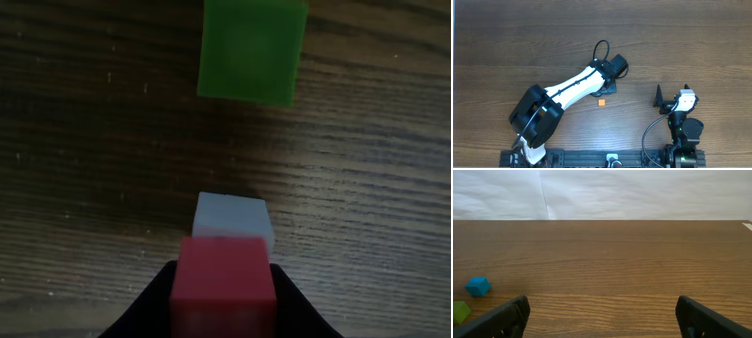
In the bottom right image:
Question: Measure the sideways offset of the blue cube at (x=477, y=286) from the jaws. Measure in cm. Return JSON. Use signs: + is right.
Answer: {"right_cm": -24.4}

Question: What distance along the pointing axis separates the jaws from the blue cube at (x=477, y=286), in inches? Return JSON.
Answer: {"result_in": 6.0}

